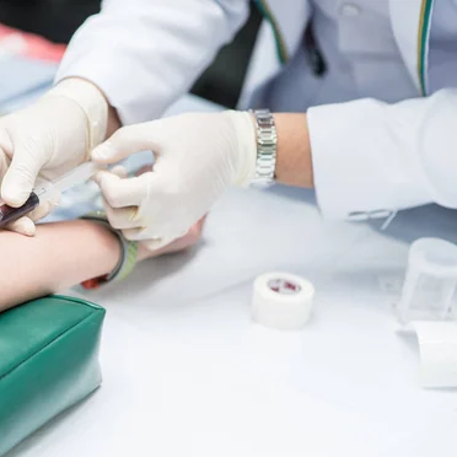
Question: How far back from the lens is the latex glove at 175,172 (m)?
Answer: roughly 1.069 meters

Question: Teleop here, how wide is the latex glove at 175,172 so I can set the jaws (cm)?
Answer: roughly 8.7 centimeters

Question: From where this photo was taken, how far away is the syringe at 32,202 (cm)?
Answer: roughly 104.4 centimeters

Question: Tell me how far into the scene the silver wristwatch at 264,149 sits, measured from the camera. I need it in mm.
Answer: roughly 1130 millimeters

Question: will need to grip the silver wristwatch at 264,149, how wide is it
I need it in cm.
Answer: roughly 1.7 centimeters

